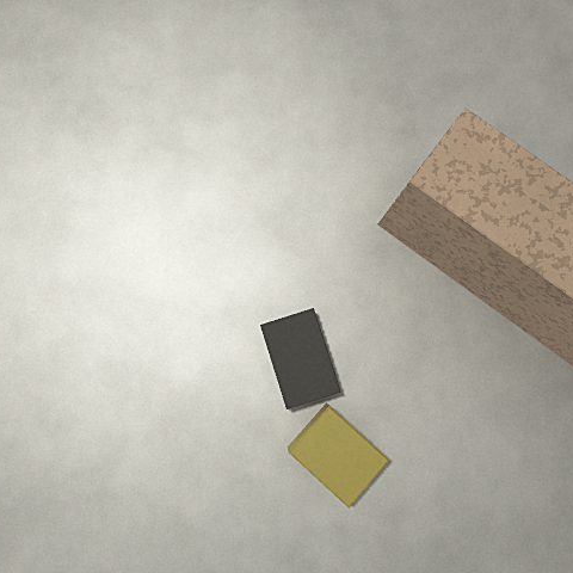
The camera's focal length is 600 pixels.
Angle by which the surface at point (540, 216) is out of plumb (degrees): 90
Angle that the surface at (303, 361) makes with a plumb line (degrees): 90
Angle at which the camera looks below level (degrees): 83
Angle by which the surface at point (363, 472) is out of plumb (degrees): 90
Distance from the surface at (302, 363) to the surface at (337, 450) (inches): 2
